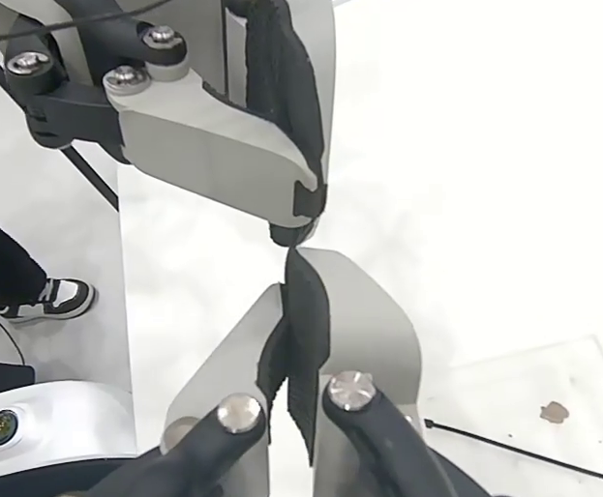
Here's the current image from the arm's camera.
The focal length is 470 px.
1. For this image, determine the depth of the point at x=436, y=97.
The depth is 37.0 centimeters.
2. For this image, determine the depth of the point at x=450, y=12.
The depth is 41.0 centimeters.
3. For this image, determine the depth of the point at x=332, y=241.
The depth is 32.9 centimeters.
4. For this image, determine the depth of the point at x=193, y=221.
The depth is 35.6 centimeters.
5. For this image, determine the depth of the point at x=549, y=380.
The depth is 25.5 centimeters.
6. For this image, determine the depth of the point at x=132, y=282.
The depth is 33.9 centimeters.
